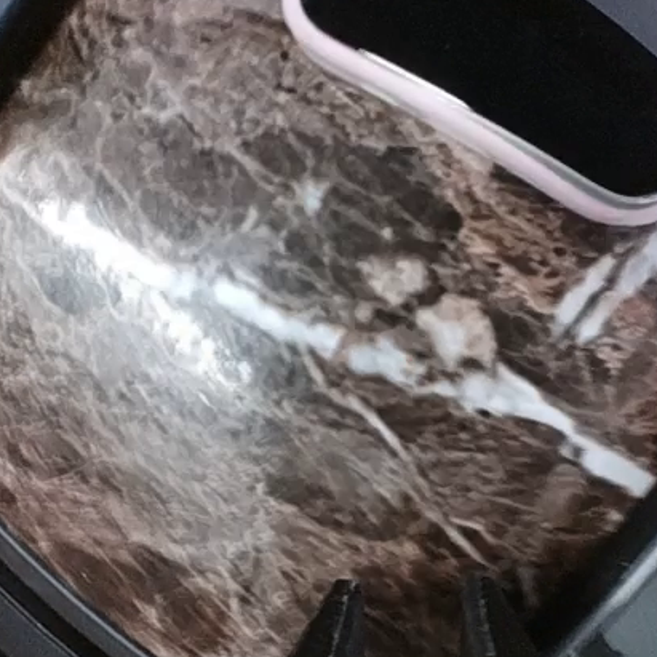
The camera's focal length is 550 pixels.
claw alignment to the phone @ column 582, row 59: Right 2.7 cm; up 9.2 cm
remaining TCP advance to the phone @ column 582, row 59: 2.5 cm
